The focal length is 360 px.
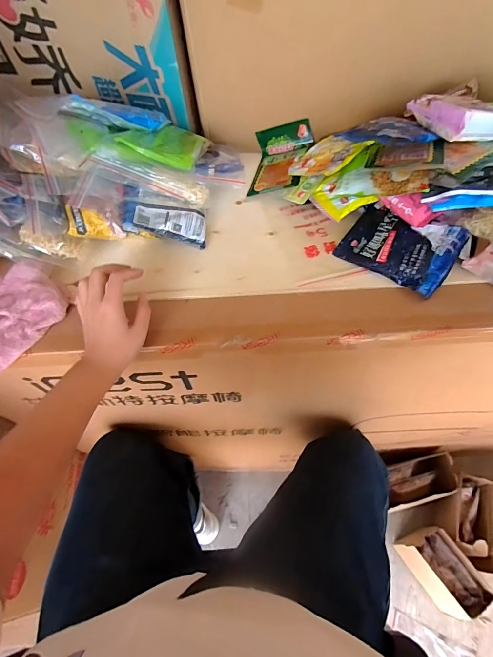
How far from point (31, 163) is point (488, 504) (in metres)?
1.26

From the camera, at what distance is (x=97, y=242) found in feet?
1.82

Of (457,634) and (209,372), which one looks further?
(457,634)

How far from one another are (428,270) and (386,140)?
178 millimetres

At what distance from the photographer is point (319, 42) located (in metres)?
0.51

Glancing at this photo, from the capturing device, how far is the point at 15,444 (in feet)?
1.14

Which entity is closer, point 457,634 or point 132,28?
point 132,28

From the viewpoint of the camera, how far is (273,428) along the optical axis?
77.7 centimetres

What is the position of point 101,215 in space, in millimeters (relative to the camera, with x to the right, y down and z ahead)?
(-213, -167, 524)

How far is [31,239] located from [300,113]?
47.1cm

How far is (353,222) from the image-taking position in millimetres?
548

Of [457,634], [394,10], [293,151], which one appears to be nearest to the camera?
[394,10]

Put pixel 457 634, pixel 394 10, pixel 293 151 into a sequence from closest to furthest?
pixel 394 10 < pixel 293 151 < pixel 457 634

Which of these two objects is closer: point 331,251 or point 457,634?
point 331,251

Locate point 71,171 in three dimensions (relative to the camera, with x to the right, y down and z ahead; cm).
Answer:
(-27.6, -24.7, 55.8)

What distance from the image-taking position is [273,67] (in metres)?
0.54

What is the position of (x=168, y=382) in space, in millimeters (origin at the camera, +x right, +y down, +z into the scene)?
(-125, 87, 566)

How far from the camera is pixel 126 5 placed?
0.48 meters

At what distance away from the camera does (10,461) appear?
0.34 meters

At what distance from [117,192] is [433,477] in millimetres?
1033

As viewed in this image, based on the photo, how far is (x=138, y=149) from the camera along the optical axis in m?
0.53

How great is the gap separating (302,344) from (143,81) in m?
0.50

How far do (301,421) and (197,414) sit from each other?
0.23 m
